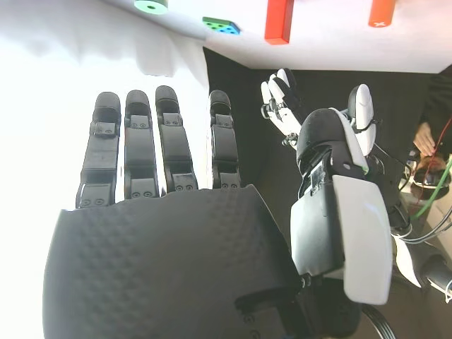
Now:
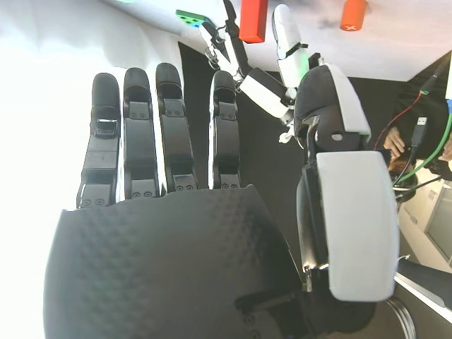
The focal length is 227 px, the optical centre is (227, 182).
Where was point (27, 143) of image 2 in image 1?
[71, 150]
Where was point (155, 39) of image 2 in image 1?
[182, 46]
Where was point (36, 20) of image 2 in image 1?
[76, 37]
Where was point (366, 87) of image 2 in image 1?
[393, 81]
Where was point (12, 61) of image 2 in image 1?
[57, 75]
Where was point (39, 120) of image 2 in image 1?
[80, 129]
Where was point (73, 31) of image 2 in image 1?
[108, 44]
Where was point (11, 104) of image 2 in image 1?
[56, 115]
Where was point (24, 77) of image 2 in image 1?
[67, 90]
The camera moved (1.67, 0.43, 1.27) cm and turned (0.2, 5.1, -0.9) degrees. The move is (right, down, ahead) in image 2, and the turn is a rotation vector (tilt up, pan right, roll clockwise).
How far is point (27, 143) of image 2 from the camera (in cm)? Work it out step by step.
Same point in image 1: (71, 150)
Lens distortion: too large to triangulate
Depth ≈ 35.4 cm
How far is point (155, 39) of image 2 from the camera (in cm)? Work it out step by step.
Same point in image 1: (182, 46)
Lens distortion: small
Without the rotation = (182, 46) rotated by (-0.2, -5.1, 0.9) degrees = (163, 43)
Disparity in x = 163 - 155 = 8 px, too small to triangulate
Depth ≈ 51.5 cm
